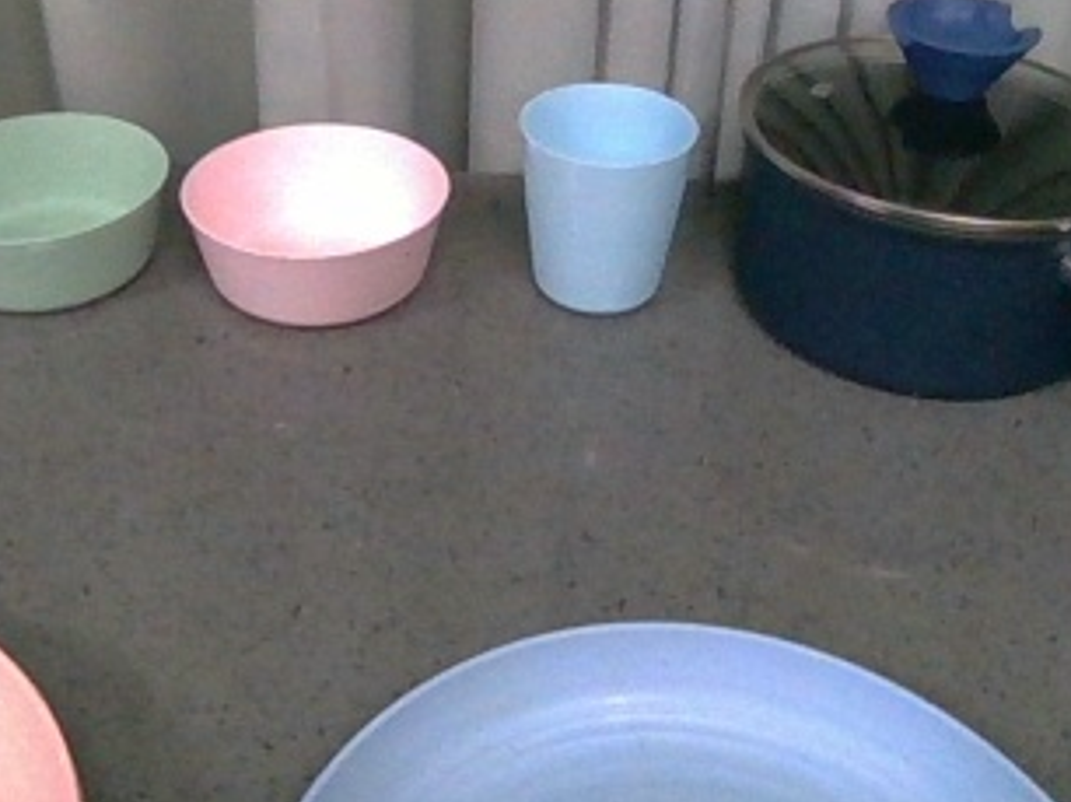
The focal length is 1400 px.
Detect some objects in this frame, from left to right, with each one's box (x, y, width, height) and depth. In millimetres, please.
pink bowl: [178, 123, 274, 203], 649 mm
light blue cup: [522, 84, 178, 231], 554 mm

